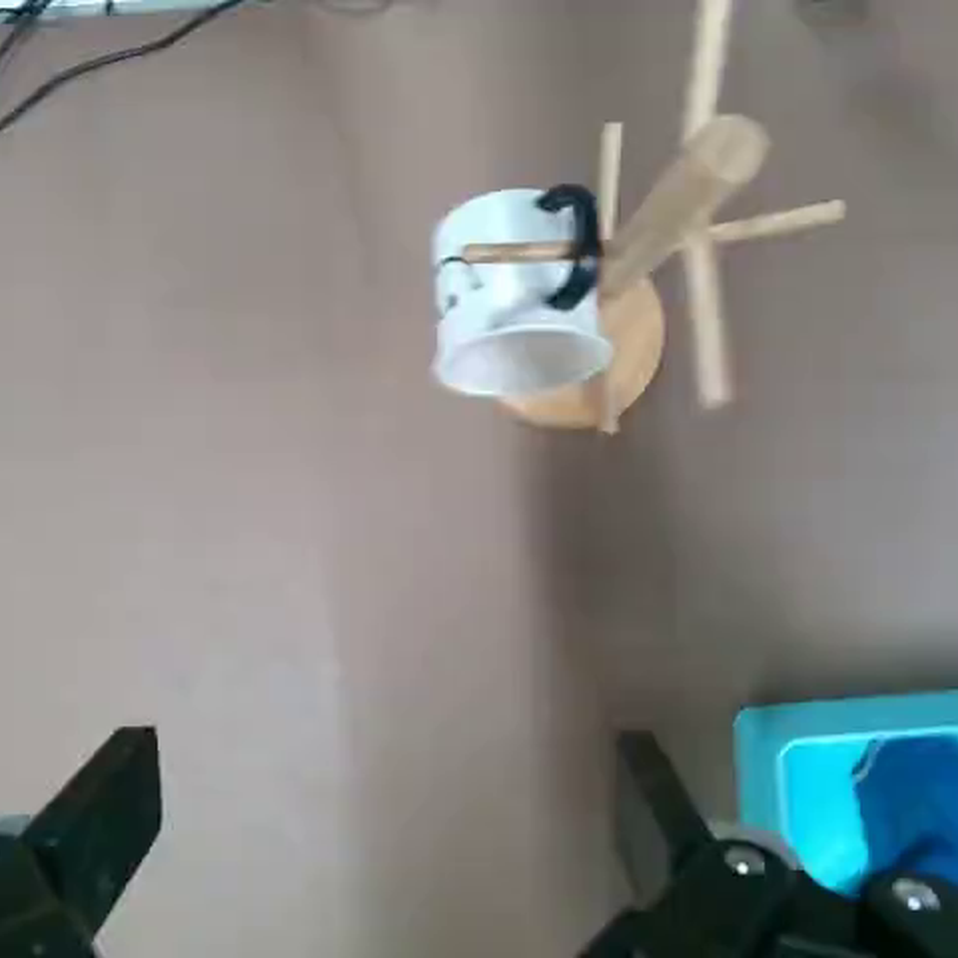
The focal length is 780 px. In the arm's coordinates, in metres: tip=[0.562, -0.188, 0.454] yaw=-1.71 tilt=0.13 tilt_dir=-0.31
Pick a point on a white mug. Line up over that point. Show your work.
White mug: pixel (519, 334)
Spot straight below the gripper: (418, 556)
Error right in the picture ≈ 0.055 m
Error up in the picture ≈ 0.132 m
Picture right, in the arm's axes = (cos(yaw), sin(yaw)) = (cos(-1.71), sin(-1.71)) = (-0.139, -0.990)
Picture up, in the arm's axes = (-sin(yaw), cos(yaw)) = (0.990, -0.139)
Move = error right · picture right + error up · picture up = 0.055 · (-0.139, -0.990) + 0.132 · (0.990, -0.139) = (0.123, -0.073) m
Target = tip + move = (0.562, -0.188) + (0.123, -0.073) = (0.685, -0.261) m
Length of the move = √(0.123² + (-0.073)²) = 0.143 m
Lined up before the move (within 0.02 m)? 0.143 ≥ 0.02, so no
